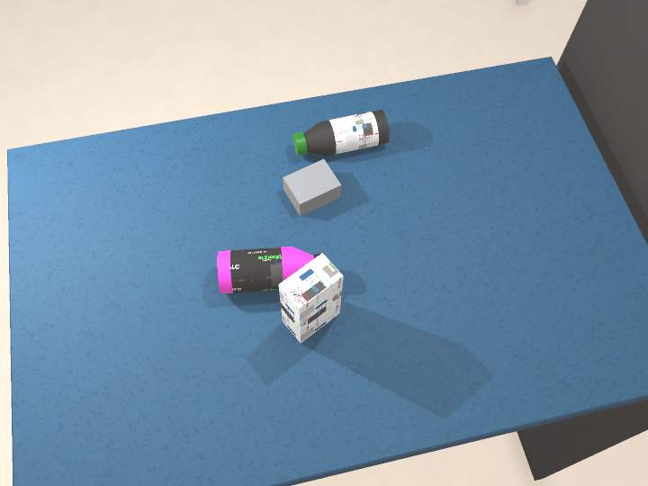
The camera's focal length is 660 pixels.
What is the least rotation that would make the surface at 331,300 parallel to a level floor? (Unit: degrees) 90
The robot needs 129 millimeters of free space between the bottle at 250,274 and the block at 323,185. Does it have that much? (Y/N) N
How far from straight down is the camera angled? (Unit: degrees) 27
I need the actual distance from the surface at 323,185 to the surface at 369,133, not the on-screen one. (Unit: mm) 100
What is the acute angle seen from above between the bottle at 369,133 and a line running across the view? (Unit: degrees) 15
